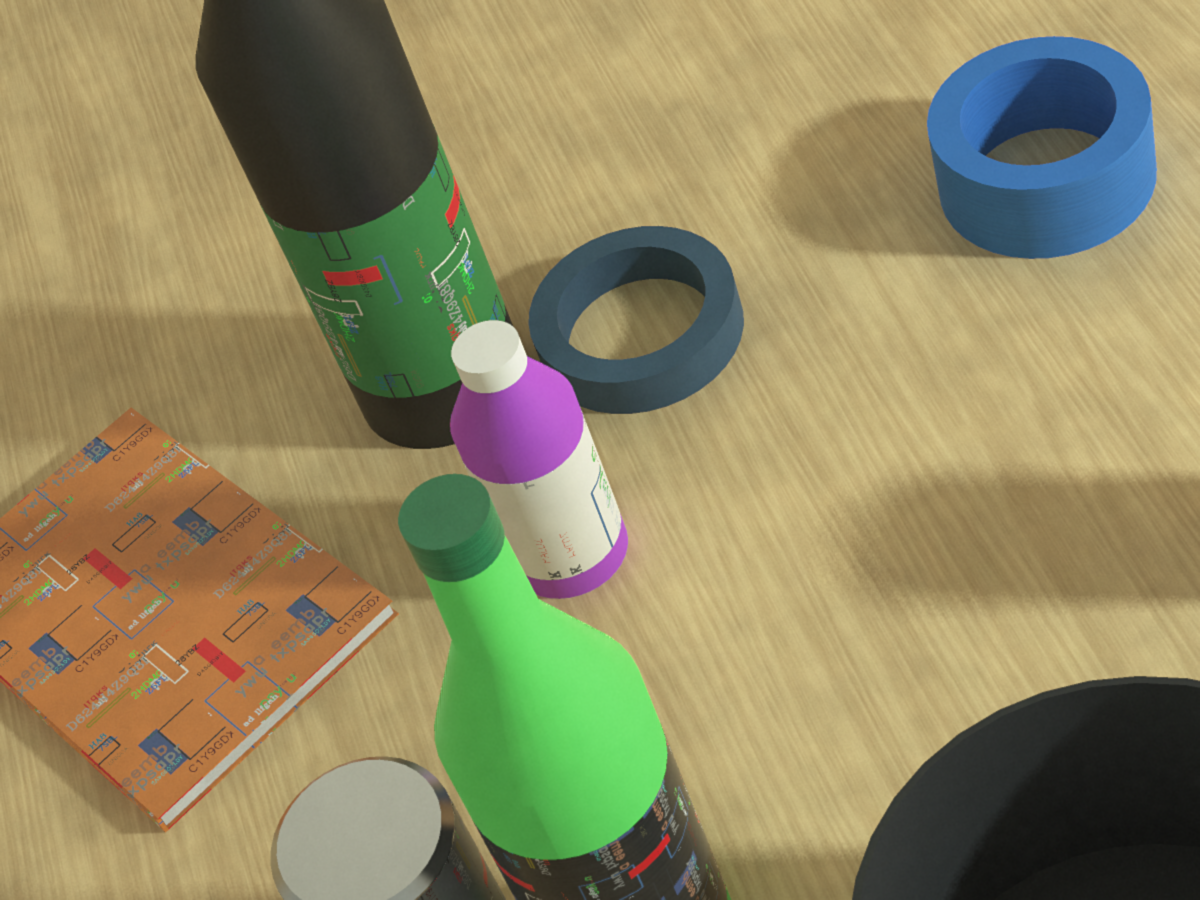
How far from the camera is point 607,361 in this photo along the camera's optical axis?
1136mm

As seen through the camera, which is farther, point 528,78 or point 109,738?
point 528,78

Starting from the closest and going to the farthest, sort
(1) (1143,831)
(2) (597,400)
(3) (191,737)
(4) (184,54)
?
(1) (1143,831) < (3) (191,737) < (2) (597,400) < (4) (184,54)

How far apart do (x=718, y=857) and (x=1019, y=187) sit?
14.14 inches

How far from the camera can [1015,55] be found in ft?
3.835

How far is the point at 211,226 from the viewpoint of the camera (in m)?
1.309

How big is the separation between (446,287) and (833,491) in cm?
20.5

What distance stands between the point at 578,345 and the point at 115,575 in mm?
257

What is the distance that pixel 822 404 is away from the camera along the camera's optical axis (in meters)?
1.117

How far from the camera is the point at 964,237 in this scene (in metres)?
1.163

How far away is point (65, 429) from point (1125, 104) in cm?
57.0

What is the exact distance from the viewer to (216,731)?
1.064 metres

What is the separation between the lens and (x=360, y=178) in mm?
1025

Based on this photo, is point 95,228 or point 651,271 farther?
point 95,228

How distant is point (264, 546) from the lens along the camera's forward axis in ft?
3.707

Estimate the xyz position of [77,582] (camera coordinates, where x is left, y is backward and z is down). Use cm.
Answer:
(25.7, -114.4, 6.5)

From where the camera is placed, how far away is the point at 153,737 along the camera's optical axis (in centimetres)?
107.1

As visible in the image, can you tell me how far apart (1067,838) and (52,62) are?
33.14 inches

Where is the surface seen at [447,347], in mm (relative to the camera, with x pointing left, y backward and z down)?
(73, -1112, -49)

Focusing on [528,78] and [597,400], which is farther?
[528,78]

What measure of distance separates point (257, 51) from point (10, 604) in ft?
1.081

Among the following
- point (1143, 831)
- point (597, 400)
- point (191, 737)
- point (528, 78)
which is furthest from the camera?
point (528, 78)

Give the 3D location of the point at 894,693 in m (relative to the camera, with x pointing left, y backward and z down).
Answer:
(-0.127, -1.003, 0.105)
